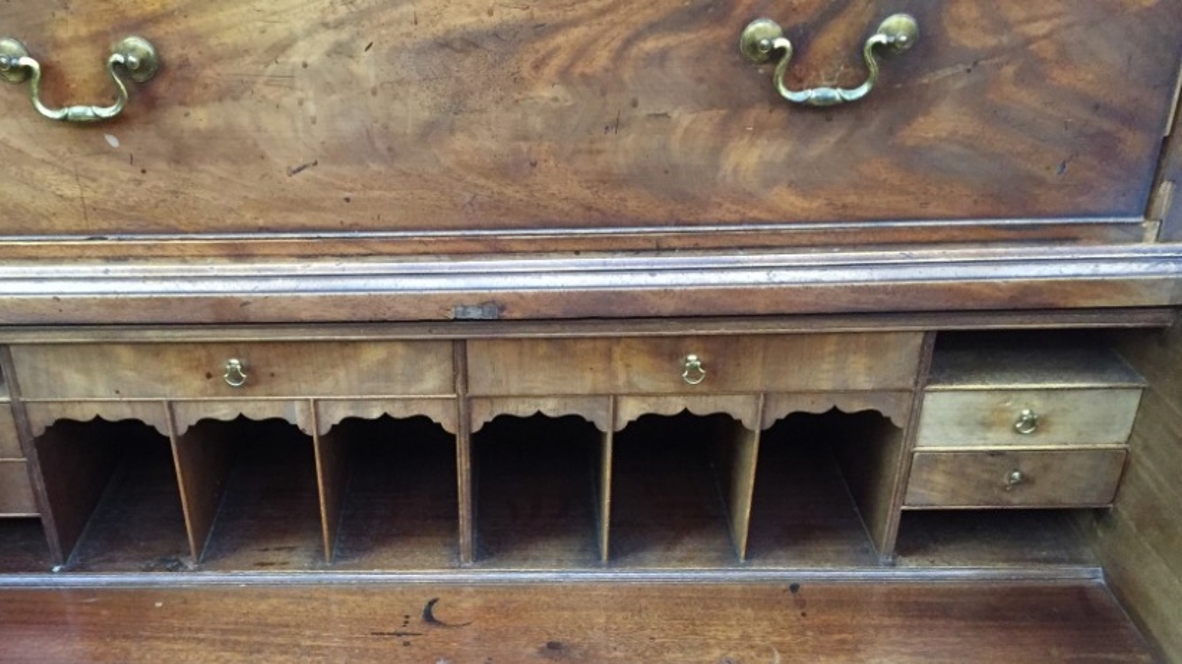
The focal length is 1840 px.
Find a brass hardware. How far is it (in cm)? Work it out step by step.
Position in the image: (826, 97)
Edge pixels: (748, 59), (916, 42)
Size in pixels = √((916 − 748)² + (59 − 42)²) = 169 px
Real size ≈ 10.7 cm
Distance = focal length × real size / size in pixels = 1840 × 10.7 / 169 = 116.5 cm
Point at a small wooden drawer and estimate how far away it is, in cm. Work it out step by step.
Position in the image: (692, 364)
Edge pixels: (468, 368), (916, 360)
Size in pixels = √((916 − 468)² + (368 − 360)²) = 448 px
Real size ≈ 31.4 cm
Distance = focal length × real size / size in pixels = 1840 × 31.4 / 448 = 129.0 cm
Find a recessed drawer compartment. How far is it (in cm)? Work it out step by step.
Position in the image: (233, 371)
Edge pixels: (17, 371), (449, 367)
Size in pixels = √((449 − 17)² + (371 − 367)²) = 432 px
Real size ≈ 30.6 cm
Distance = focal length × real size / size in pixels = 1840 × 30.6 / 432 = 130.3 cm
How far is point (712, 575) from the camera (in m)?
1.377
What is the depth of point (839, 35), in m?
1.171
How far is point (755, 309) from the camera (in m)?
1.244
